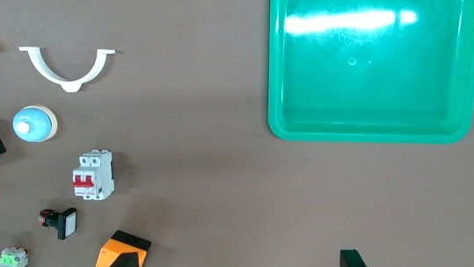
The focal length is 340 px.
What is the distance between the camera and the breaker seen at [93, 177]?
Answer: Around 55.0 centimetres.
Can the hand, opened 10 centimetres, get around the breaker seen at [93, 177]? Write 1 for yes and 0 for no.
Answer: 1
